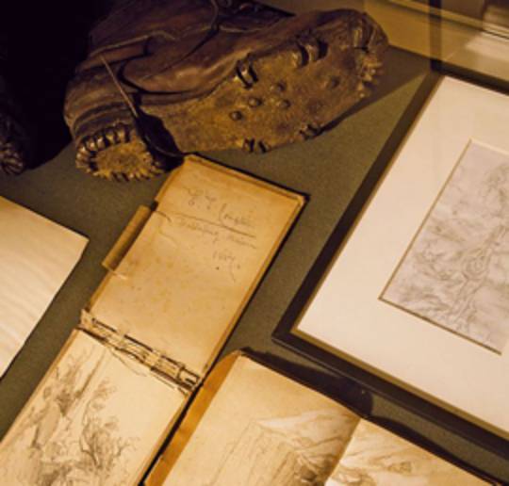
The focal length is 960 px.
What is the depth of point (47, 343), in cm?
82.9
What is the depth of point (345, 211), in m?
0.791
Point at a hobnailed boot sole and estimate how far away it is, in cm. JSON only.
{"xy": [240, 105], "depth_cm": 75.8}
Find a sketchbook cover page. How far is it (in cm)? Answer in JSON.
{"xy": [196, 262], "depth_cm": 80.6}
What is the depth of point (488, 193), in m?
0.758
